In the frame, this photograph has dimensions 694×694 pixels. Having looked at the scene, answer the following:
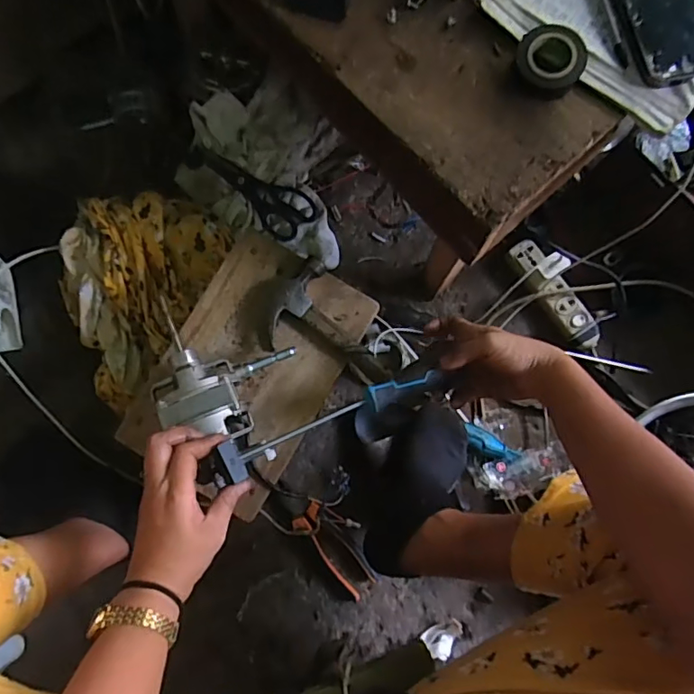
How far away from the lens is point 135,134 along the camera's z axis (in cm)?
77.3

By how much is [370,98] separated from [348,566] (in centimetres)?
56.0

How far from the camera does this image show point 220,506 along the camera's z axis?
1.476ft

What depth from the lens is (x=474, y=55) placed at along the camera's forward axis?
0.475 metres

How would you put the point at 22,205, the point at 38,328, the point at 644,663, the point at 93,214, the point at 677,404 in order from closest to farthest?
the point at 644,663 → the point at 677,404 → the point at 93,214 → the point at 38,328 → the point at 22,205

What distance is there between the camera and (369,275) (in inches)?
30.37

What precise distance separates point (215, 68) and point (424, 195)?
1.399 feet

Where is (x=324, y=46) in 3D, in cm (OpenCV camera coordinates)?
(-2.1, -27.3, 47.0)

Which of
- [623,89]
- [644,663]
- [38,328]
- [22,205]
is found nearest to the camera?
[644,663]

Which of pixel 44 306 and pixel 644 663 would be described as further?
pixel 44 306

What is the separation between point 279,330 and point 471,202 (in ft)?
0.834

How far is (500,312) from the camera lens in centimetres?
73.9

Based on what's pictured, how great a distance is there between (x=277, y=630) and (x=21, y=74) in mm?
815

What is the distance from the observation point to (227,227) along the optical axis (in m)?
0.730

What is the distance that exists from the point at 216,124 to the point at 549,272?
1.693 feet

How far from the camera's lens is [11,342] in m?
0.723

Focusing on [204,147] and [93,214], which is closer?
[93,214]

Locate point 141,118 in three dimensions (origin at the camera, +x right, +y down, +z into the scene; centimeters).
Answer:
(-30.5, -33.8, 76.6)

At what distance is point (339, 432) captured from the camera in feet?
2.357

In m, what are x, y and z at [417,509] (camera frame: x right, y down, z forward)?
(0.081, 0.187, 0.596)

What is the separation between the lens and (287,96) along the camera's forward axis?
2.421 ft

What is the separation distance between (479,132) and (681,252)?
405 millimetres

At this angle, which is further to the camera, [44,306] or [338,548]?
[44,306]
